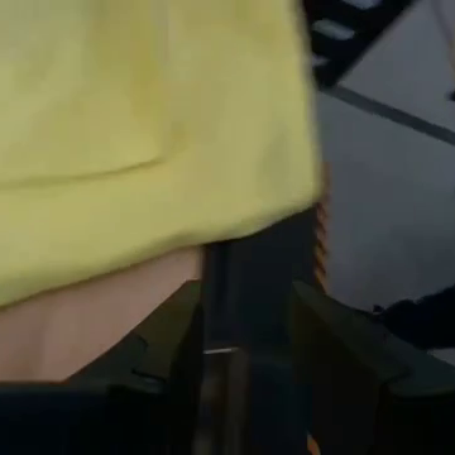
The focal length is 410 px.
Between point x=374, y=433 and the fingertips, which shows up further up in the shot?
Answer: The fingertips
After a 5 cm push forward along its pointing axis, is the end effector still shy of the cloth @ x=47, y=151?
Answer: Yes
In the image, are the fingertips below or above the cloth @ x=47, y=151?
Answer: Below
